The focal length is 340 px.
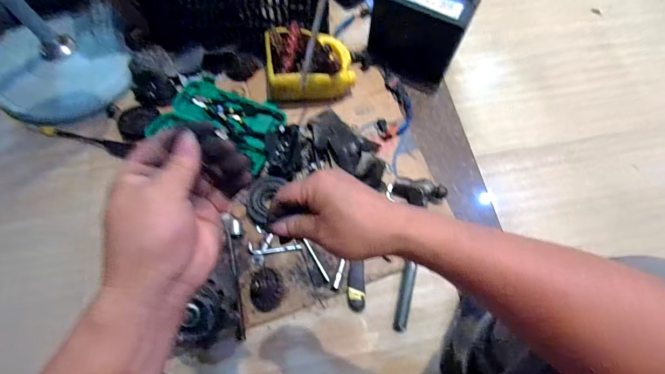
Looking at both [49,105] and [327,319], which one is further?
[49,105]

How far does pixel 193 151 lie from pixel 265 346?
1.875 ft

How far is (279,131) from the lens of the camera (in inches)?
31.15

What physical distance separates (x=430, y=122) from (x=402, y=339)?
547mm

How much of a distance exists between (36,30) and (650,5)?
1966 millimetres

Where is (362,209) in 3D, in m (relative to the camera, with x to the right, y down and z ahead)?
(0.024, 0.018, 0.269)

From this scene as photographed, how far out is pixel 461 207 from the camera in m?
0.822

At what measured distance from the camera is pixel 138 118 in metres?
0.852

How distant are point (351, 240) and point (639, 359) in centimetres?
19.6

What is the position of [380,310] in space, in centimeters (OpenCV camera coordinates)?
(10.3, 26.2, 71.6)

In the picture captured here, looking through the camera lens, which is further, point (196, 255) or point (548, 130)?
point (548, 130)

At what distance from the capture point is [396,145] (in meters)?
0.863

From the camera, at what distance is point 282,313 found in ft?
2.326

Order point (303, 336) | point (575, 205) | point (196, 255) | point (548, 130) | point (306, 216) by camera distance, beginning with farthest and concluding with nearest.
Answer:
point (548, 130), point (575, 205), point (303, 336), point (306, 216), point (196, 255)

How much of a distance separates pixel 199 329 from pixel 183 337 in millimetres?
27

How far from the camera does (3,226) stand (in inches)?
41.69

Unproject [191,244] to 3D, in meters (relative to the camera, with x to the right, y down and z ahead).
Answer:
(-0.097, 0.040, 0.231)

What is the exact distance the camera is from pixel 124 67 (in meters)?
0.959

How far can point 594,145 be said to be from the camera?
869mm

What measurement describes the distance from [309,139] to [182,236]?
2.125ft

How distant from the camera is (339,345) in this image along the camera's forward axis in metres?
0.703

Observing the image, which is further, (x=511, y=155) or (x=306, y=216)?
(x=511, y=155)

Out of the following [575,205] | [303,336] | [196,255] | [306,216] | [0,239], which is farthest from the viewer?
[0,239]
